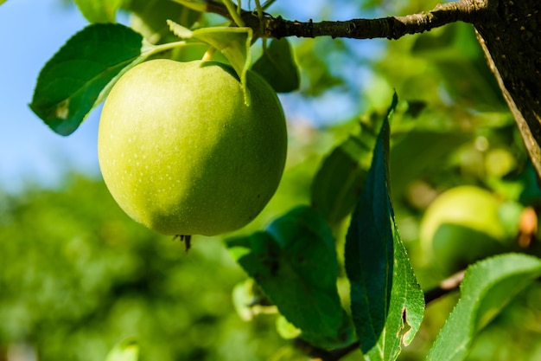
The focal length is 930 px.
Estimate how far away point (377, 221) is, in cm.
38.6
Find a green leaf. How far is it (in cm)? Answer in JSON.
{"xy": [298, 274], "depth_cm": 44.1}
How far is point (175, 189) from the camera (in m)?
0.352
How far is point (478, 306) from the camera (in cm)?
31.4
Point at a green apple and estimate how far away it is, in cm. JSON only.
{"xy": [191, 147], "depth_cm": 34.5}
